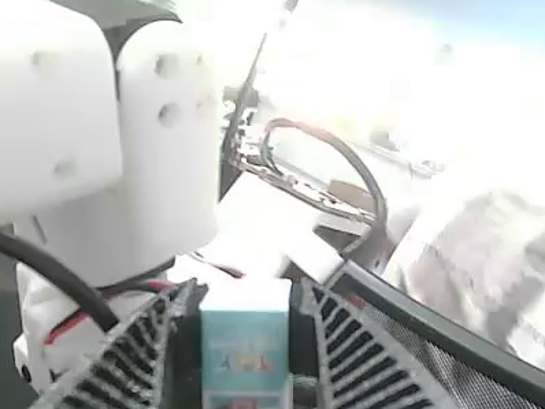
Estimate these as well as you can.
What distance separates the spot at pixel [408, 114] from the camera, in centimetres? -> 286.4 centimetres.
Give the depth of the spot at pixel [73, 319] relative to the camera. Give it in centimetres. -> 19.0 centimetres.
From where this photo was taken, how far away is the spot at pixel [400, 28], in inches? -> 118.0 inches.
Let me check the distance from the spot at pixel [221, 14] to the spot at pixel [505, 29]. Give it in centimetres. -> 136.7 centimetres.
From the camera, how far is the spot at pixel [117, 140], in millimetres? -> 151 millimetres.
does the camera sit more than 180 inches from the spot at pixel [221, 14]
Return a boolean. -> False
